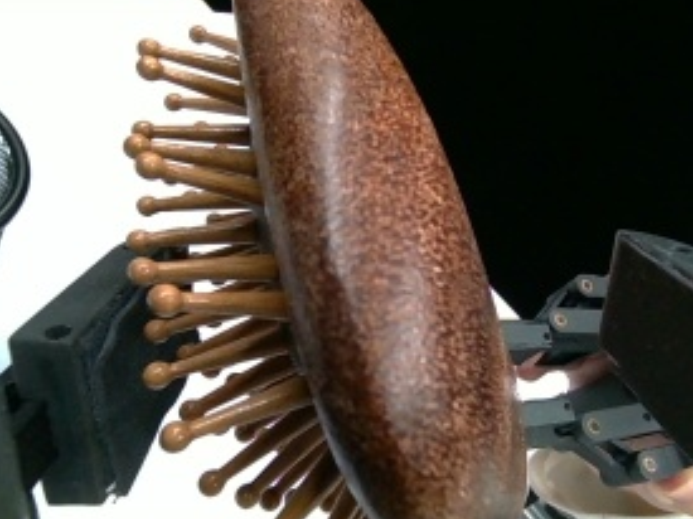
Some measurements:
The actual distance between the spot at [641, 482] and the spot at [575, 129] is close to 1005 mm.
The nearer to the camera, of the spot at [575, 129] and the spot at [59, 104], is the spot at [59, 104].
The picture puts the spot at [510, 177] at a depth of 1167 mm.
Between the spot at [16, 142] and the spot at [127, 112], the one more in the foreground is the spot at [16, 142].
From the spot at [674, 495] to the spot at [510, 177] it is 1040 mm.
